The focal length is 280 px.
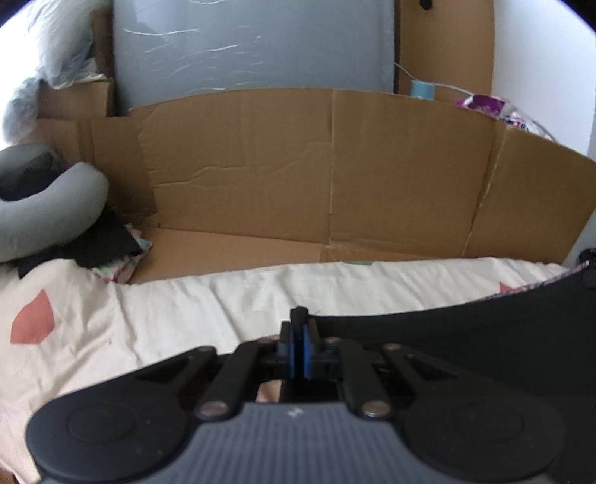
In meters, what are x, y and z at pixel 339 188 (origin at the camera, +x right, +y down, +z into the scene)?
(0.057, -0.100, 0.384)

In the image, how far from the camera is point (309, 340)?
108mm

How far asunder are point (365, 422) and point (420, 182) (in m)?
0.384

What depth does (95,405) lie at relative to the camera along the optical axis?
46mm

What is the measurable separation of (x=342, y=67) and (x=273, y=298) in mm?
388

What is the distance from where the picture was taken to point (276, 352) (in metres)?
0.101

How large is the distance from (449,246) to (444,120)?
203 mm

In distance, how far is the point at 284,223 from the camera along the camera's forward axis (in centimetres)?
42.3

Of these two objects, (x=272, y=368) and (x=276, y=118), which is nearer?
(x=272, y=368)

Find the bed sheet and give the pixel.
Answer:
(186, 305)

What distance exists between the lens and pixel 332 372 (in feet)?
0.307

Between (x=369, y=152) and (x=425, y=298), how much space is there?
0.207 m

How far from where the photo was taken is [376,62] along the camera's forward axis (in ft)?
1.182

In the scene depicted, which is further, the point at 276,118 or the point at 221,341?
the point at 276,118

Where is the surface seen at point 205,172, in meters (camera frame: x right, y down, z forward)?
(-0.146, -0.132, 0.398)

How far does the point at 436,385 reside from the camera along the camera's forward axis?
63 mm

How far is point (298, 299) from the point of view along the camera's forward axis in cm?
24.8

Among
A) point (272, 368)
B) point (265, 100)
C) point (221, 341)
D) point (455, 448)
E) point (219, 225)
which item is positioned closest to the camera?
point (455, 448)
